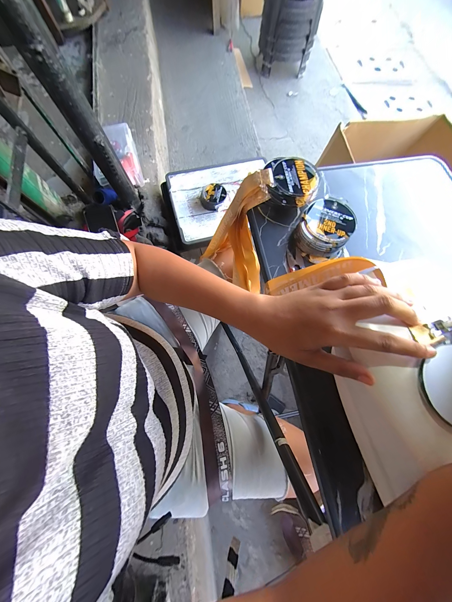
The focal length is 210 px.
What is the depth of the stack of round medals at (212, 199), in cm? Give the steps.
Endpoints: (213, 183), (213, 211)
Actual size ≈ 9.1 cm
Size in pixels = 211 - 183 = 28 px
Depth = focal length · actual size / size in pixels = 210 · 9.1 / 28 = 68.2 cm
